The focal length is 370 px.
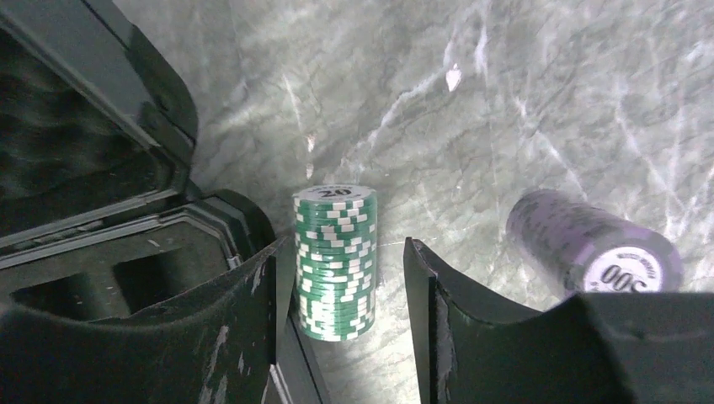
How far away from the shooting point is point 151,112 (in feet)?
0.390

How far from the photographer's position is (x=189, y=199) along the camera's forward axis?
164 millimetres

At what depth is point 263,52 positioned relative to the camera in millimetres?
182

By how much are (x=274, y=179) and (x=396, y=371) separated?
134mm

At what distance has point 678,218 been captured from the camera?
0.613 ft

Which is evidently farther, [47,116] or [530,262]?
[530,262]

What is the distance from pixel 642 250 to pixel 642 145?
0.084 m

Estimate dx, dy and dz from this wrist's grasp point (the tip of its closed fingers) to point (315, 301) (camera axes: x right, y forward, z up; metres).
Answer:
(-0.017, 0.019, -0.028)

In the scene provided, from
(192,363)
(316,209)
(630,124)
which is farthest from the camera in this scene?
(630,124)

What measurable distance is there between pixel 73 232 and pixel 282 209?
0.092 metres

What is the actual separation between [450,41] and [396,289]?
0.435ft

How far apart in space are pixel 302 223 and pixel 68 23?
102 mm

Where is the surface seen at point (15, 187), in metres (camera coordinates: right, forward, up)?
(-0.144, 0.149, 0.005)

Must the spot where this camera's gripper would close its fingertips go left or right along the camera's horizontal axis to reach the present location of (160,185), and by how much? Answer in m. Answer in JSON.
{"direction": "left", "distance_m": 0.072}

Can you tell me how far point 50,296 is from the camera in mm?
175

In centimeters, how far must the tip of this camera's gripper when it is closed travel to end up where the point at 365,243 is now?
1.8

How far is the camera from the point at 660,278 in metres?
0.125

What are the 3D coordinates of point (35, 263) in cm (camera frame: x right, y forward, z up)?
(-14.4, 15.8, -2.7)

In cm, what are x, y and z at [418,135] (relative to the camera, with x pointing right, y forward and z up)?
(2.8, 18.6, 3.3)

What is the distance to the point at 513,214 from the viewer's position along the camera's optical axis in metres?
0.188

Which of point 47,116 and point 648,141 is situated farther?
point 648,141

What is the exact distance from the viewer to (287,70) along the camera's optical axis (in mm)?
183

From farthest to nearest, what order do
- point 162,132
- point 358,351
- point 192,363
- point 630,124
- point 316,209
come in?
1. point 358,351
2. point 630,124
3. point 316,209
4. point 162,132
5. point 192,363

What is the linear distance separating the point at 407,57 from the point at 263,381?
0.495ft

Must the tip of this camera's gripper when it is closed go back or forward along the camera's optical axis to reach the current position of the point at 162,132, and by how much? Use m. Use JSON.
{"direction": "back", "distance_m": 0.026}

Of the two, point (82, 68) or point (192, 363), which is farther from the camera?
point (82, 68)

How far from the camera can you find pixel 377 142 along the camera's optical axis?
0.188 meters
